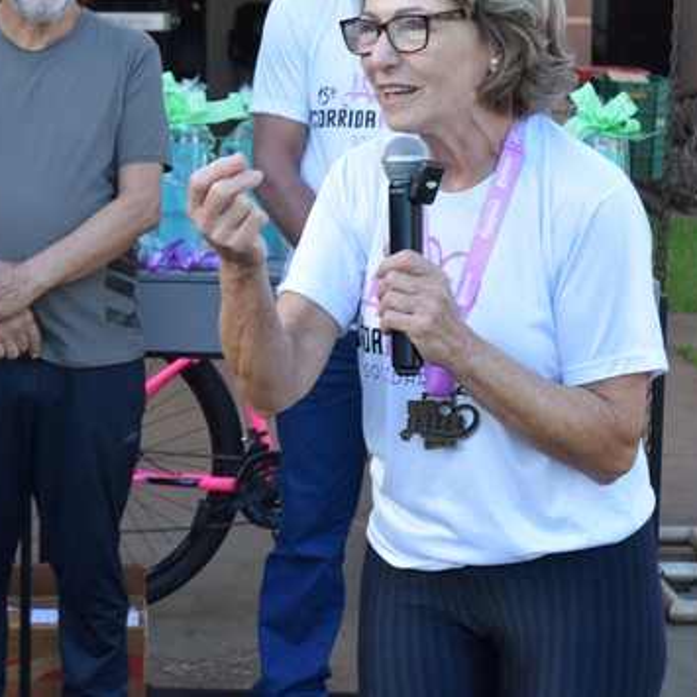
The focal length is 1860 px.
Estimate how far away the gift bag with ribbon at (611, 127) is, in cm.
468.4
